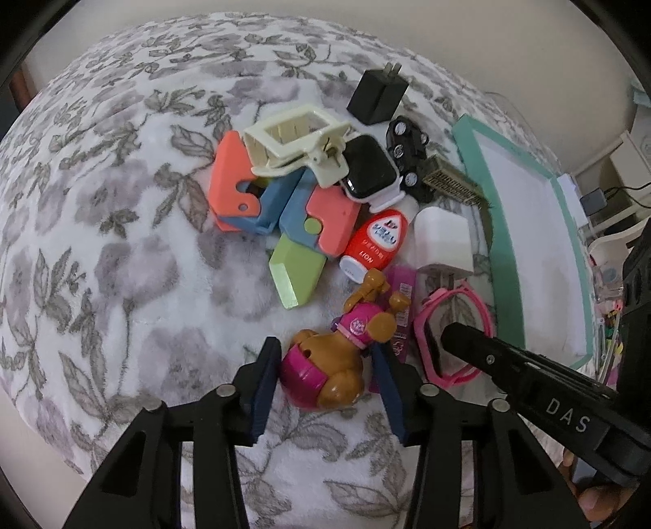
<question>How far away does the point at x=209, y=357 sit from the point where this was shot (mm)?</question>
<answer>124mm</answer>
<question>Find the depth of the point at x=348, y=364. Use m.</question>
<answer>0.101m</answer>
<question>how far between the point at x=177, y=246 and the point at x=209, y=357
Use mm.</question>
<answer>69mm</answer>
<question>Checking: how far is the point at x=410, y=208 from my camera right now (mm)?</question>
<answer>162mm</answer>
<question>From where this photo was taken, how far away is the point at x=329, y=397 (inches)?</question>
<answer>3.8in</answer>
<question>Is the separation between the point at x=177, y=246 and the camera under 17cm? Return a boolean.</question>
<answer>true</answer>
